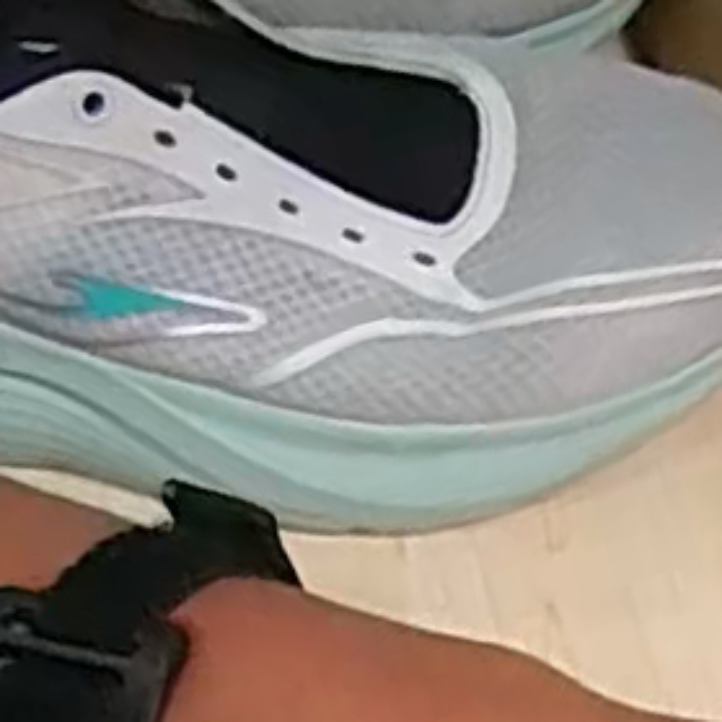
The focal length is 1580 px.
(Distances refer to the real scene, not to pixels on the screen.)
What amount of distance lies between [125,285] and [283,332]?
3.5cm

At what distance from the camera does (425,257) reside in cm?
34.6

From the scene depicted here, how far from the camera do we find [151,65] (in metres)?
0.315

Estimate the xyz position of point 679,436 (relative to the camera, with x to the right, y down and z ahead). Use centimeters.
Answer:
(7.4, 1.8, 37.9)

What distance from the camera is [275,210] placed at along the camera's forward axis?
1.085ft

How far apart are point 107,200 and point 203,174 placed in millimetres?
22

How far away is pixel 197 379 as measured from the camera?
32.9 cm

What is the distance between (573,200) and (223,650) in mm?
158

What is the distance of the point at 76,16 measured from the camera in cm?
33.3

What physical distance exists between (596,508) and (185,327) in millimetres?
108

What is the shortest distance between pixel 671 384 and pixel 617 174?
0.158 ft

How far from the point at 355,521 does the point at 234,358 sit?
49mm

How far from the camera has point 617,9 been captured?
0.429 metres

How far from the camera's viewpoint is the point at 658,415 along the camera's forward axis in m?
0.353

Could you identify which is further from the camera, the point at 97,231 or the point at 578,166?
the point at 578,166

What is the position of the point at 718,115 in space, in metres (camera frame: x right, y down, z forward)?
(0.080, -0.055, 0.365)

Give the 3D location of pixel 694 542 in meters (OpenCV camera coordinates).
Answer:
(0.076, 0.041, 0.369)

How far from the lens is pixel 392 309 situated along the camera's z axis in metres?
0.342

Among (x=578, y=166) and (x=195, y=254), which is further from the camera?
(x=578, y=166)

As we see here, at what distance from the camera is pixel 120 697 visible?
0.775 ft
